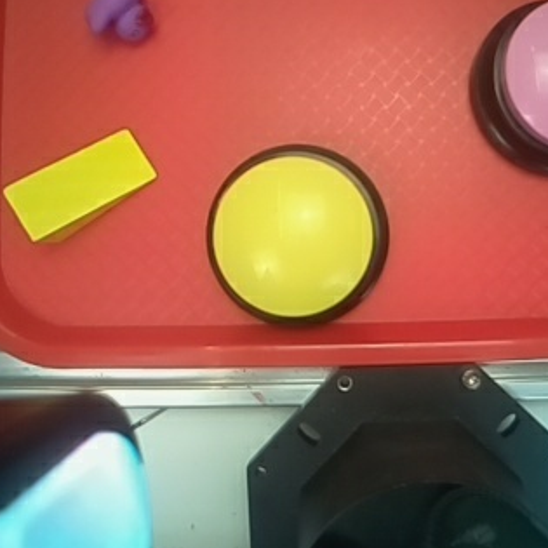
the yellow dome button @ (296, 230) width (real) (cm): 8.0
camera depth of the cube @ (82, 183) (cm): 27.3
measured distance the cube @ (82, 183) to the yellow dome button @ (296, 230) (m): 0.110
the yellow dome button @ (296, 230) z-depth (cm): 25.1
